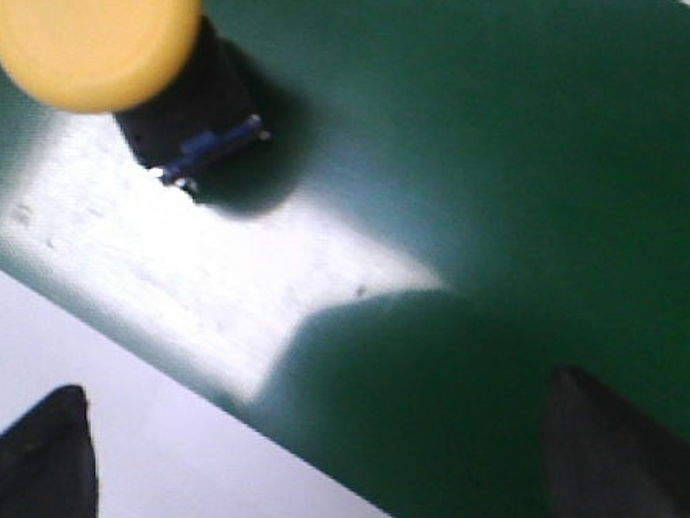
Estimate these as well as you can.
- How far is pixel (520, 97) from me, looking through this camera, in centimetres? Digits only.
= 19.7
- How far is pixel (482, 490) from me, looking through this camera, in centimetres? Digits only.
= 19.0
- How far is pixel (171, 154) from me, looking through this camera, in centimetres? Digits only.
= 16.8
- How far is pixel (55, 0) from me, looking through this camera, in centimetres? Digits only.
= 12.4
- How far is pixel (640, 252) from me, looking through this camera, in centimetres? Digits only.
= 19.3
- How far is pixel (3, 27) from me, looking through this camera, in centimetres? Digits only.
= 12.5
